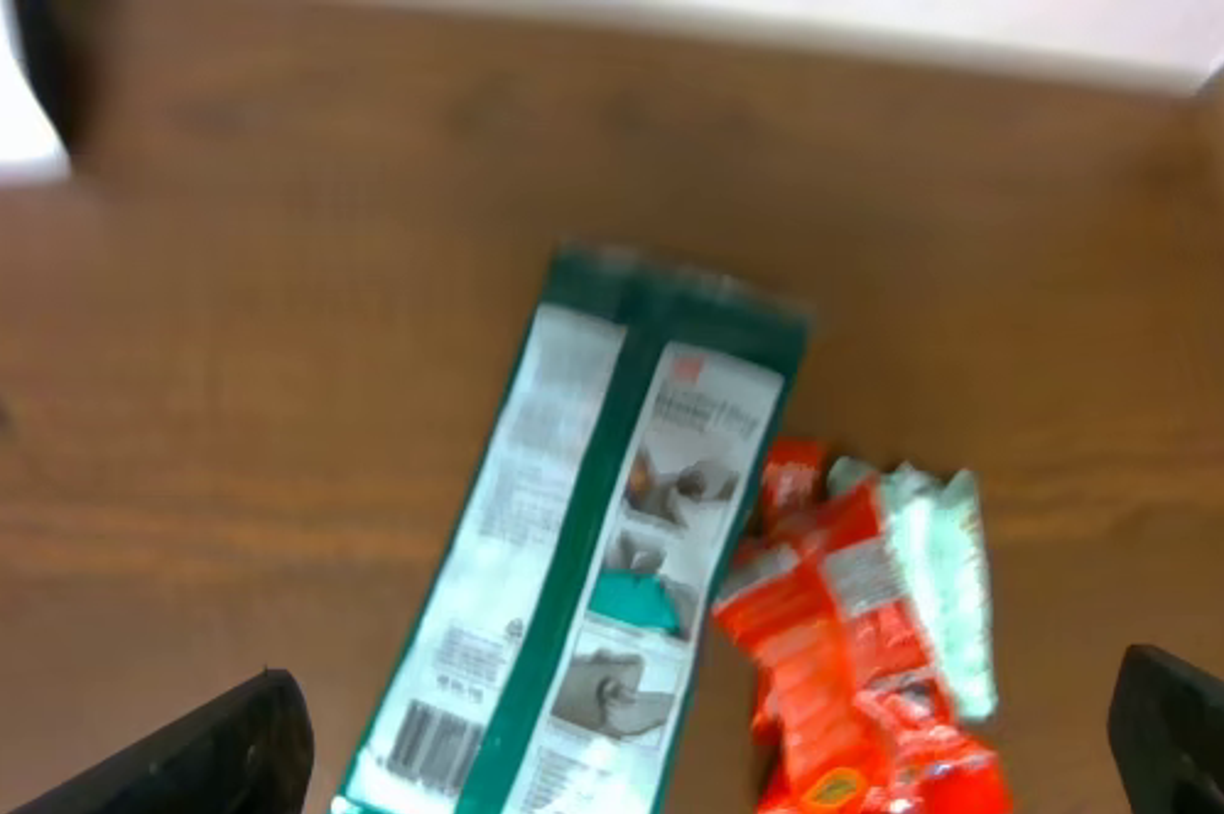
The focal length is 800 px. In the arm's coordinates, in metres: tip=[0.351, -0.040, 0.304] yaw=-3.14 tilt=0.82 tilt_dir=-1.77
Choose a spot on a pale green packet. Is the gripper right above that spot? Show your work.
Pale green packet: at (506, 775)
Where the gripper would land: (555, 742)
Offset right in the image ≈ -0.019 m
Offset up in the image ≈ -0.014 m
Image right, in the arm's axes = (cos(yaw), sin(yaw)) = (cos(-3.14), sin(-3.14)) = (-1.000, -0.002)
Image up, in the arm's axes = (-sin(yaw), cos(yaw)) = (0.002, -1.000)
Move = offset right × image right + offset up × image up = -0.019 × (-1.000, -0.002) + (-0.014) × (0.002, -1.000) = (0.019, 0.014) m
Target = tip + move = (0.351, -0.040) + (0.019, 0.014) = (0.370, -0.026) m
Length of the move = √(0.019² + 0.014²) = 0.024 m
Lined up (within 0.02 m)? 0.024 ≥ 0.02, so no
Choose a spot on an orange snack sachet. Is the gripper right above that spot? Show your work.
Orange snack sachet: at (886, 780)
Where the gripper would land: (555, 742)
Offset right in the image ≈ 0.149 m
Offset up in the image ≈ -0.014 m
Image right, in the arm's axes = (cos(yaw), sin(yaw)) = (cos(-3.14), sin(-3.14)) = (-1.000, -0.002)
Image up, in the arm's axes = (-sin(yaw), cos(yaw)) = (0.002, -1.000)
Move = offset right × image right + offset up × image up = 0.149 × (-1.000, -0.002) + (-0.014) × (0.002, -1.000) = (-0.149, 0.014) m
Target = tip + move = (0.351, -0.040) + (-0.149, 0.014) = (0.202, -0.026) m
Length of the move = √((-0.149)² + 0.014²) = 0.150 m
Lined up (within 0.02 m)? 0.150 ≥ 0.02, so no
